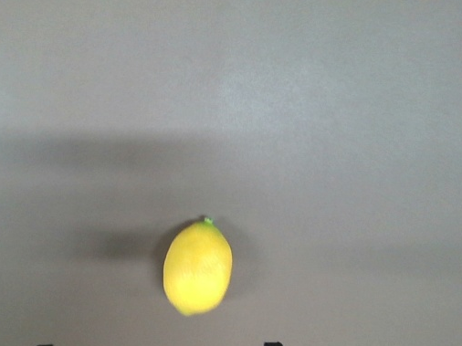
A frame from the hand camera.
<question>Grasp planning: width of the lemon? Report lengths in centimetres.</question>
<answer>5.6</answer>
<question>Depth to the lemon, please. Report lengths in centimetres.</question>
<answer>27.8</answer>
